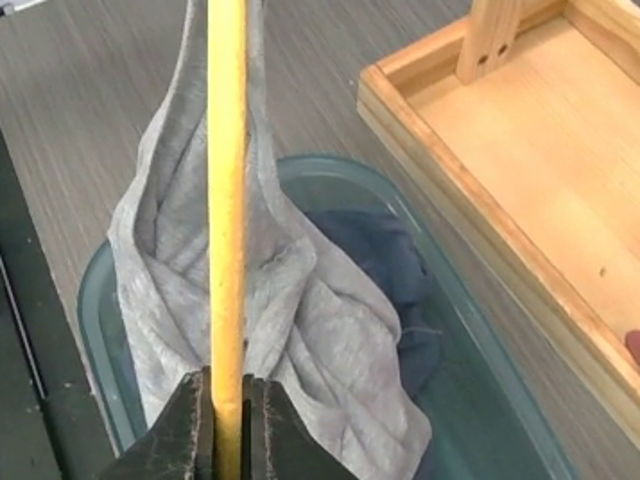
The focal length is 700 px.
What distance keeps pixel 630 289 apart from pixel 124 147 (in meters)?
0.44

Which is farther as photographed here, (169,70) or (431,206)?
(169,70)

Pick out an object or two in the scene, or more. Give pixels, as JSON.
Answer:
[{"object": "yellow hanger", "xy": [232, 147]}]

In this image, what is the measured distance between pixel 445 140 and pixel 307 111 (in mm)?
126

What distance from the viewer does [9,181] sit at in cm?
62.6

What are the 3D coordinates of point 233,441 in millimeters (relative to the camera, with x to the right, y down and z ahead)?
(-14, 33, 111)

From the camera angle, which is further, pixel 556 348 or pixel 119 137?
pixel 119 137

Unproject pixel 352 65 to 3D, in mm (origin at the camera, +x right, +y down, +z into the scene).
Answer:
(29, -163, 684)

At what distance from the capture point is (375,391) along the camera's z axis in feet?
1.35

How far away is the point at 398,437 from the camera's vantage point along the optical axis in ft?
1.32

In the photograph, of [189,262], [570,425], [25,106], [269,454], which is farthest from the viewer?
[25,106]

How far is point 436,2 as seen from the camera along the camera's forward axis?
723mm

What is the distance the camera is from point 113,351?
47.3 cm

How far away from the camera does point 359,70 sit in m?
0.68

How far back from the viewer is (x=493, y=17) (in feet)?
1.99

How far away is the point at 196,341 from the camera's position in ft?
1.36

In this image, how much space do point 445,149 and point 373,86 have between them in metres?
0.09

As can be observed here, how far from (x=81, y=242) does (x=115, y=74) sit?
18.6 cm
